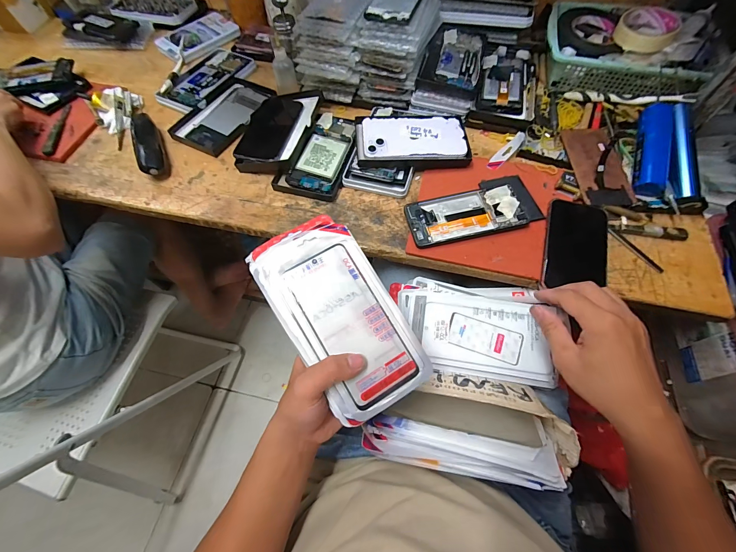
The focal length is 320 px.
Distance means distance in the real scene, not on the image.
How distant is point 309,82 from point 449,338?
482mm

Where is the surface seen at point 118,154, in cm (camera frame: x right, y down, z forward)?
(-40.9, -20.0, 52.3)

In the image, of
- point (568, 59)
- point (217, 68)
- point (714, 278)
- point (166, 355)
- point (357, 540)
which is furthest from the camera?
point (166, 355)

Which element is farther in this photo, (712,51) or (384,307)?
(712,51)

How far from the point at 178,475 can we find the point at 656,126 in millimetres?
1292

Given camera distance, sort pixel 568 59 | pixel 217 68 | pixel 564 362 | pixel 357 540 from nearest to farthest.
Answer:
pixel 357 540 < pixel 564 362 < pixel 568 59 < pixel 217 68

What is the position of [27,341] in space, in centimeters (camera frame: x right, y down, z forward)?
(-52.4, 10.1, 49.1)

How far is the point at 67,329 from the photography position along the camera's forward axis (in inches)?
21.10

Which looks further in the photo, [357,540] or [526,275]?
[526,275]

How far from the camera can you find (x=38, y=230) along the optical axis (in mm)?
392

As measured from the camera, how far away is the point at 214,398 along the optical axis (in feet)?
3.272

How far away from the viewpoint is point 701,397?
0.452 metres

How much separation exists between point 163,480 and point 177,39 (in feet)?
3.583

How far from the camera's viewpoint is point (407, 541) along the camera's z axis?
271 millimetres

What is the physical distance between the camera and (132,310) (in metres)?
0.656

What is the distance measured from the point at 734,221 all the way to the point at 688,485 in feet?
1.261

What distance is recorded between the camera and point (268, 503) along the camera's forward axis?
1.010 ft

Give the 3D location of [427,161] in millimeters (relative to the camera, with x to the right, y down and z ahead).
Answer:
(90, -174, 485)

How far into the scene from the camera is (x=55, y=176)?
497 mm

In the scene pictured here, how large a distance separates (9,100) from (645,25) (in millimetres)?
1026

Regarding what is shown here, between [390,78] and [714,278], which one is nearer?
[714,278]

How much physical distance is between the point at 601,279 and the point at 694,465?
0.199 m

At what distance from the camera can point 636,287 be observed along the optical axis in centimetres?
39.9
